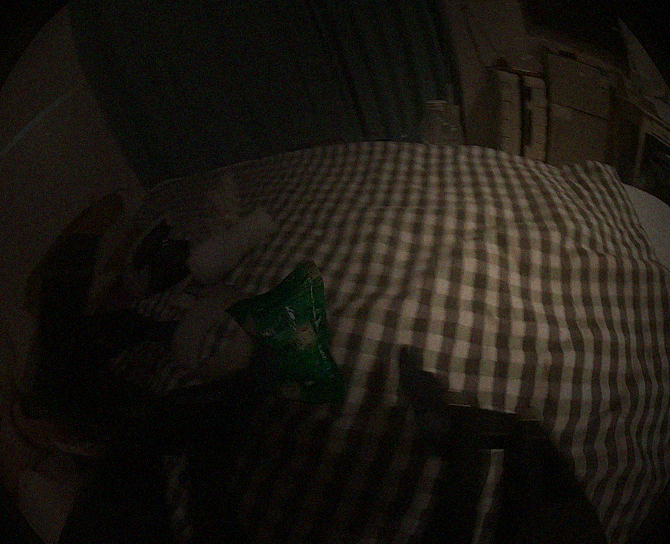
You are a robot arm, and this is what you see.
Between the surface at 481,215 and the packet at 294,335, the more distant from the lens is the surface at 481,215.
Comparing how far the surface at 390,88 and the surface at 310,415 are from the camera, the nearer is the surface at 310,415.
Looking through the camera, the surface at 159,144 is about 74 cm away.
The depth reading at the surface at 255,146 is 114 cm.
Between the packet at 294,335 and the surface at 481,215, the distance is 18 cm.
